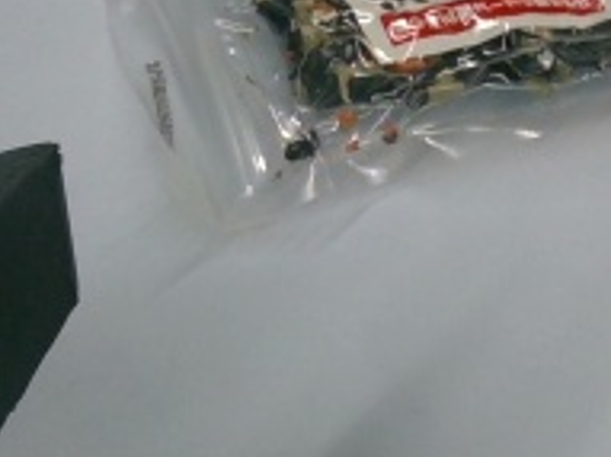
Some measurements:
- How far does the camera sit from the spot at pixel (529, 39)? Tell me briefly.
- Seen from the camera, the spot at pixel (529, 39) lies at a depth of 21.5 cm.
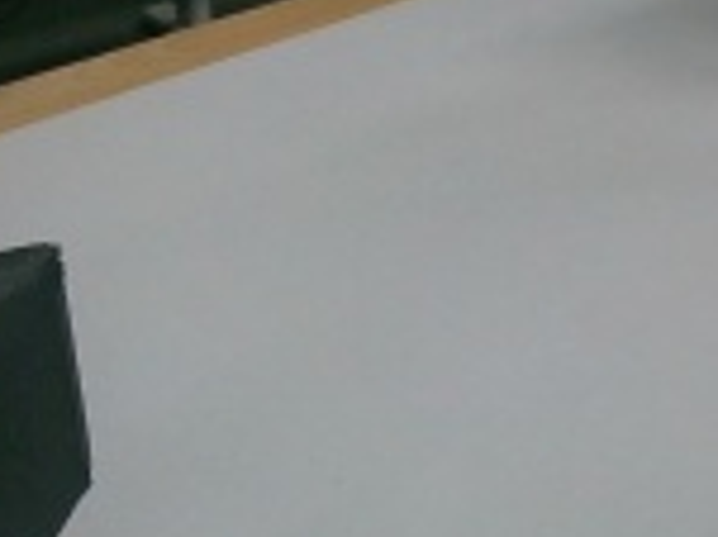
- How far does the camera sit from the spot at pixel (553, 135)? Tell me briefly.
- Seen from the camera, the spot at pixel (553, 135) lies at a depth of 40.5 cm.
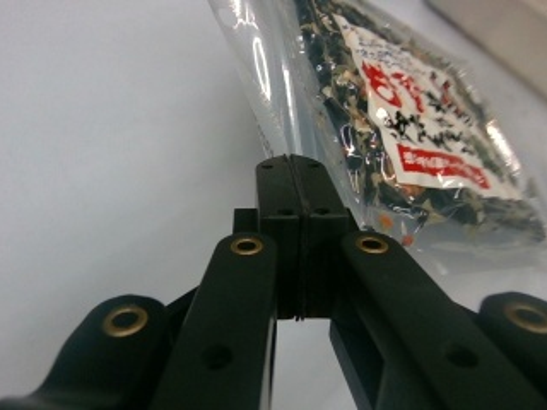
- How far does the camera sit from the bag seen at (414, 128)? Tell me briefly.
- Seen from the camera, the bag seen at (414, 128) lies at a depth of 18.2 cm.
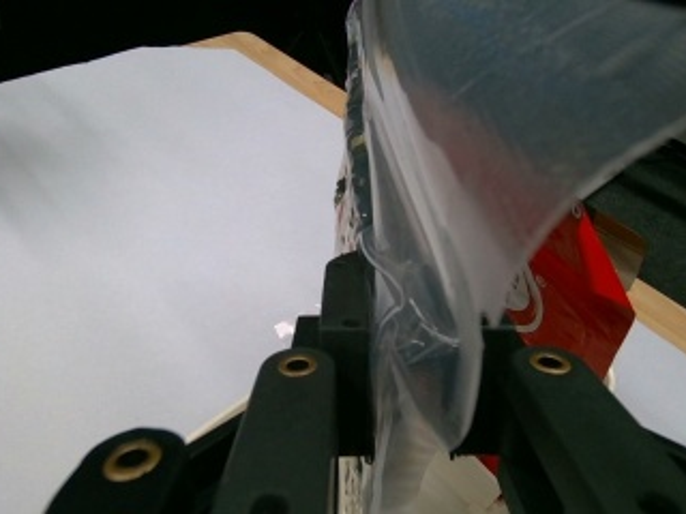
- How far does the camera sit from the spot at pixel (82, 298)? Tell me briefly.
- Seen from the camera, the spot at pixel (82, 298) lies at a depth of 37.6 cm.
